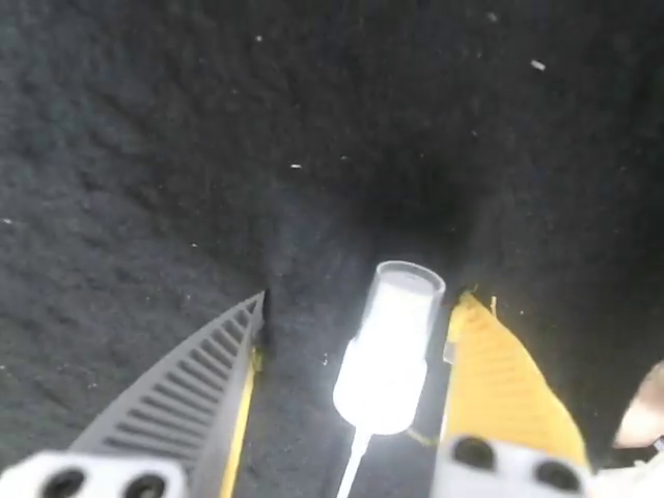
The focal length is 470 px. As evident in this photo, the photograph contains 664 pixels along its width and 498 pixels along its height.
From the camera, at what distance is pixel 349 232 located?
134 mm

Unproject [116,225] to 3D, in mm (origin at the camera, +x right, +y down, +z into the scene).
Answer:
(-60, -5, 139)

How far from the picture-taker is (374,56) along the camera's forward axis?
0.115 m

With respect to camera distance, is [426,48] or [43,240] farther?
[43,240]

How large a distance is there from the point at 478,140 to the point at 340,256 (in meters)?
0.049

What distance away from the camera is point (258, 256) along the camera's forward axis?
13.9 centimetres

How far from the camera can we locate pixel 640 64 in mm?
111

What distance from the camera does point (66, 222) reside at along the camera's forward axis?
0.140 m

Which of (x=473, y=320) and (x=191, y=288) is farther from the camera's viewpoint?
(x=191, y=288)

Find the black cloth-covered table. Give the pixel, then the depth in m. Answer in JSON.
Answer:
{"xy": [157, 125], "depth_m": 0.126}

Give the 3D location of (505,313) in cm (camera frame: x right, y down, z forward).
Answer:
(5.5, 2.1, 14.0)

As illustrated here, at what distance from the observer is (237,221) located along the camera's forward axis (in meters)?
0.135

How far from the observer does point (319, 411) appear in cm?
16.0

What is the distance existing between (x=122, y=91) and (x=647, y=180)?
13.8 cm

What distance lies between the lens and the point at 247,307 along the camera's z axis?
0.125m

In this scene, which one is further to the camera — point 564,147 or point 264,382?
point 264,382

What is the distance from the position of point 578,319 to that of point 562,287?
0.039 feet

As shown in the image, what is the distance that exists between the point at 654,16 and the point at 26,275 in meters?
0.185
